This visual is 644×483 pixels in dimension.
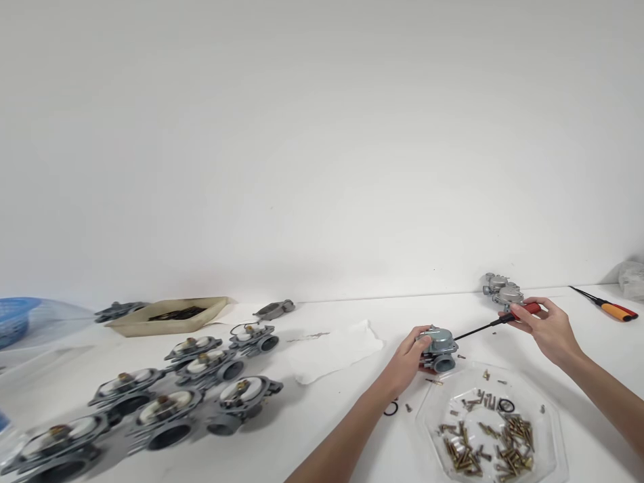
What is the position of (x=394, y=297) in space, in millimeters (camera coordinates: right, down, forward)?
(206, 236, 669)

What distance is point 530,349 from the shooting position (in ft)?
0.988

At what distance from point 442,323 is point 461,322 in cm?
4.7

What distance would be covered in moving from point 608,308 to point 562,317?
362mm

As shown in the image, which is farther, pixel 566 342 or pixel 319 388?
pixel 319 388

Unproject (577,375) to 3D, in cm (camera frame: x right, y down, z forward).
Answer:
(32.5, 25.4, 17.5)

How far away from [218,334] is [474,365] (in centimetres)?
61.8

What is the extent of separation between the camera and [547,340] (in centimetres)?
21.3

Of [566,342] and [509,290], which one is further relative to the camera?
[509,290]

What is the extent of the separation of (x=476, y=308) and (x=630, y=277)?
0.520 meters

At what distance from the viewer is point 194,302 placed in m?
0.909

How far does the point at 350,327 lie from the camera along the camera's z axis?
0.565 meters

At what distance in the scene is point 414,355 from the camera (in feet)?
1.003

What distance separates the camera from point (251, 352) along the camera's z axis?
541mm

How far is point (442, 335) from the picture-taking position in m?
0.338

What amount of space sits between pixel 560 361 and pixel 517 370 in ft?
0.356

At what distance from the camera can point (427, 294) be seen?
0.638 meters

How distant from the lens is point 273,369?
0.499 m

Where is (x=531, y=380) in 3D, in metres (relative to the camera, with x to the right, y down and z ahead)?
(0.323, 0.321, 0.251)

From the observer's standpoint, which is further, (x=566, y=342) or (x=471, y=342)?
(x=471, y=342)

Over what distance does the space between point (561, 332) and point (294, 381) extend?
18.42 inches
